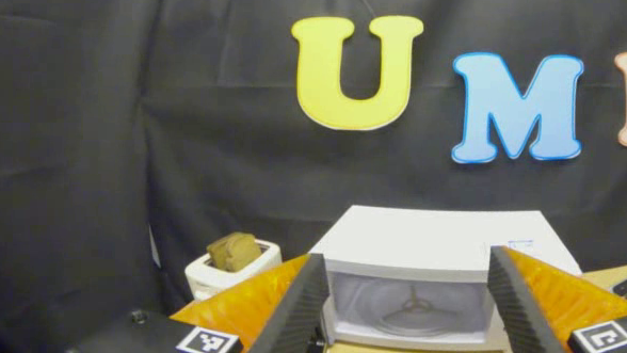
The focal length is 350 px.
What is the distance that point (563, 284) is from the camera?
97 millimetres

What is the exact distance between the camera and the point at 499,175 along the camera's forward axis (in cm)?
78.9

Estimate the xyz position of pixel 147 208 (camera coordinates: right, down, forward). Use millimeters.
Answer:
(-544, 143, 1019)

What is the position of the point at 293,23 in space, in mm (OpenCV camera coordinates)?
(-73, -460, 845)

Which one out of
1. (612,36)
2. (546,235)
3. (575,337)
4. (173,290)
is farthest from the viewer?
(173,290)

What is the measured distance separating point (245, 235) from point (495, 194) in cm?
62.5

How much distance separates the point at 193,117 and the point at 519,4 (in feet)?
3.24

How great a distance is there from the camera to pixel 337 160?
0.88 meters

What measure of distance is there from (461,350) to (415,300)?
156mm

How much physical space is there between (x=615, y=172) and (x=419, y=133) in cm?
58.3

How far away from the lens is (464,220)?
0.63 meters

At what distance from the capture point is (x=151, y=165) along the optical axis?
1005 millimetres

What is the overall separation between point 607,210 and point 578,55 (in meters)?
0.51

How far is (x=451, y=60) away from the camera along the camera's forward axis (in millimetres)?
763

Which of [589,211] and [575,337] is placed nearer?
[575,337]

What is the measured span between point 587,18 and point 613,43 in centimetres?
11.4

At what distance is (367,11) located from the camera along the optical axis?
795mm

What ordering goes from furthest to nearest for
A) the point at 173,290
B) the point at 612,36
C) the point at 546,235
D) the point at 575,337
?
the point at 173,290
the point at 612,36
the point at 546,235
the point at 575,337

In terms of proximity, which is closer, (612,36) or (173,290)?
(612,36)

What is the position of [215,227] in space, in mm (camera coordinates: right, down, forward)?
(-301, 184, 1009)

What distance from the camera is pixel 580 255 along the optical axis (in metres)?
0.73

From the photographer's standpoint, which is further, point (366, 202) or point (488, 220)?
point (366, 202)

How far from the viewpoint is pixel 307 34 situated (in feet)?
2.74
